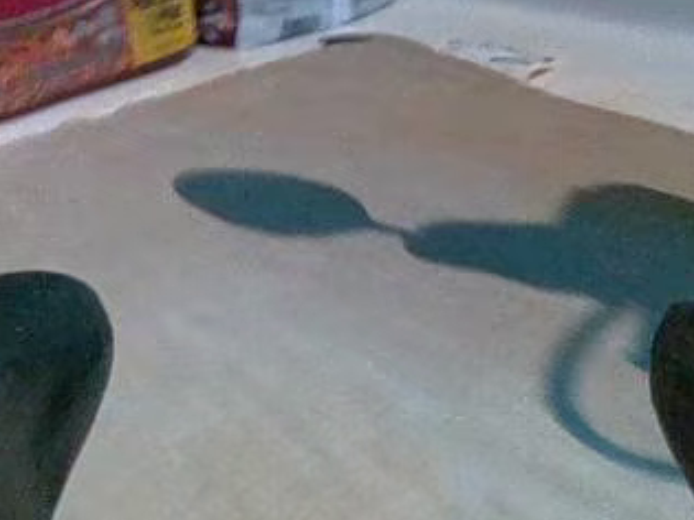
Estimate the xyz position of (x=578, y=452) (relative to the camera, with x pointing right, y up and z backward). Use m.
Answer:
(0.052, -0.044, -0.206)

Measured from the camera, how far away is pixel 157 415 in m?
0.216

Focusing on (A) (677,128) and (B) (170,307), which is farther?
(A) (677,128)

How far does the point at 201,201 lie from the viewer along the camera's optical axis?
12.25 inches

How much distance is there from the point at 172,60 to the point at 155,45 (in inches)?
0.72

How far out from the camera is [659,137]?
34.4 centimetres

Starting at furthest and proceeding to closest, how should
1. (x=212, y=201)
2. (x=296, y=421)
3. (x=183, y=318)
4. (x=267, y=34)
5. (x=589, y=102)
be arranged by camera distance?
(x=267, y=34), (x=589, y=102), (x=212, y=201), (x=183, y=318), (x=296, y=421)

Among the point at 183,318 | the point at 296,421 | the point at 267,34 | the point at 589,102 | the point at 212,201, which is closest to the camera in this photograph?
the point at 296,421

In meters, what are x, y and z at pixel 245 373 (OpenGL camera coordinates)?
(-0.026, -0.029, -0.231)

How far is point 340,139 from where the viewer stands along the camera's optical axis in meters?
0.353

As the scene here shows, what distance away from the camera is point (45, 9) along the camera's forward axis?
0.384 meters

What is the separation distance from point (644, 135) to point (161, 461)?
232 mm

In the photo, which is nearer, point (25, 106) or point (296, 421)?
point (296, 421)

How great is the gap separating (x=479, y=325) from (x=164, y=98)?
21.1 centimetres

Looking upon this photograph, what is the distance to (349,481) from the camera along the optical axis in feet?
0.648

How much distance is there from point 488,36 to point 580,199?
0.630 ft

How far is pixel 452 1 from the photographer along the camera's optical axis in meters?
0.526

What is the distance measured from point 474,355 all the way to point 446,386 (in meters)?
0.015

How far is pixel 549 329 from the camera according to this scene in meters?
0.245

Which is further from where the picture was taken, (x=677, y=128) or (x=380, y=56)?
(x=380, y=56)

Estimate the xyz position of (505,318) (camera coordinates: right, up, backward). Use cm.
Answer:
(4.3, -1.6, -24.9)

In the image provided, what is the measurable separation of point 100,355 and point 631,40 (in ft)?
1.339

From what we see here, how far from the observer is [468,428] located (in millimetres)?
213
